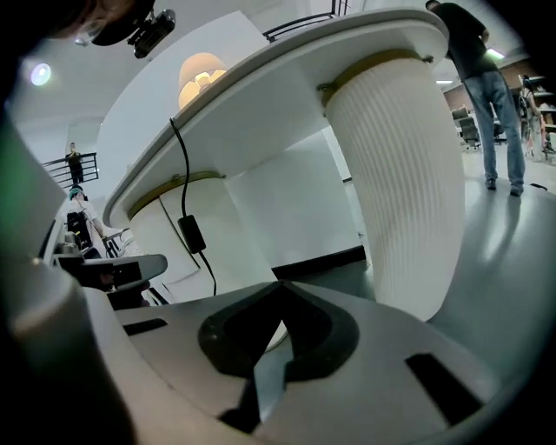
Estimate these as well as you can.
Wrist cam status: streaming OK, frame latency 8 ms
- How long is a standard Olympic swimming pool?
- An Olympic pool is 50 metres long.
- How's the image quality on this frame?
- It's a bright indoor shot with strong wide-angle distortion, dark corners and a slightly soft background.
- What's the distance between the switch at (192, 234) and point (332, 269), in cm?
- 73.5 centimetres
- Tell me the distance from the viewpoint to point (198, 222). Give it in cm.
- 32.6 centimetres
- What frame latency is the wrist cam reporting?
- The reported frame latency is 8 ms.
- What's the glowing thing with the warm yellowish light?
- It's a lamp with a rounded shade.
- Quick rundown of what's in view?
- A white table with ribbed rounded legs, a lit lamp, a black cord, railings, people in the background and part of the gripper.
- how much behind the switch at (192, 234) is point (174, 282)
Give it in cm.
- 11.4 centimetres
